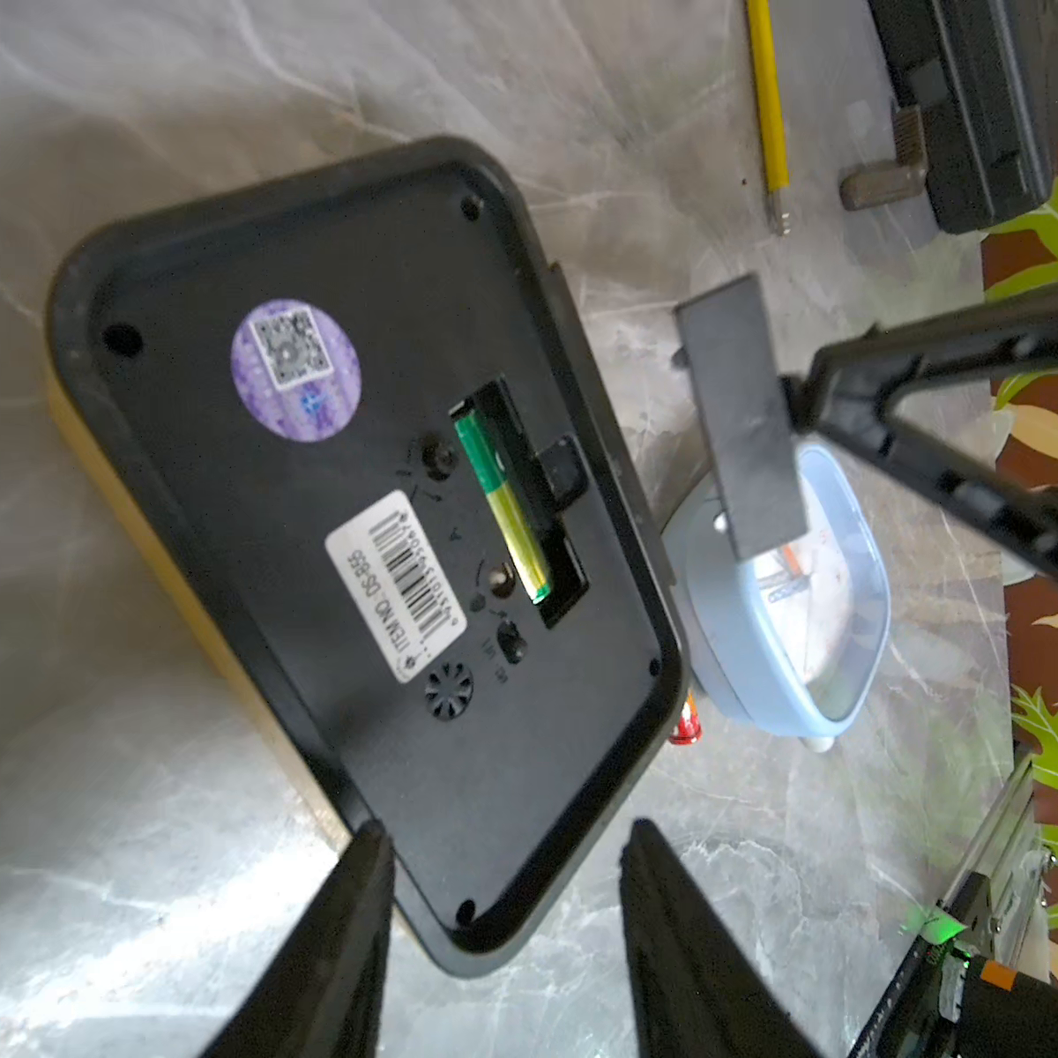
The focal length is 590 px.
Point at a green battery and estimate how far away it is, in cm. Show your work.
Location: (476, 443)
Endpoints: (465, 414), (545, 598)
Size in pixels = √((545 - 465)² + (598 - 414)²) = 201 px
Physical size ≈ 4.5 cm
Distance from the camera = focal length × physical size / size in pixels = 590 × 4.5 / 201 = 13.2 cm
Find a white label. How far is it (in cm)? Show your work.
Location: (388, 567)
Endpoints: (361, 513), (437, 654)
Size in pixels = √((437 - 361)² + (654 - 513)²) = 160 px
Physical size ≈ 3.1 cm
Distance from the camera = focal length × physical size / size in pixels = 590 × 3.1 / 160 = 11.4 cm
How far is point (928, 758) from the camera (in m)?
0.417
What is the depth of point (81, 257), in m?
0.086
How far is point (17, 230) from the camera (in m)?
0.110
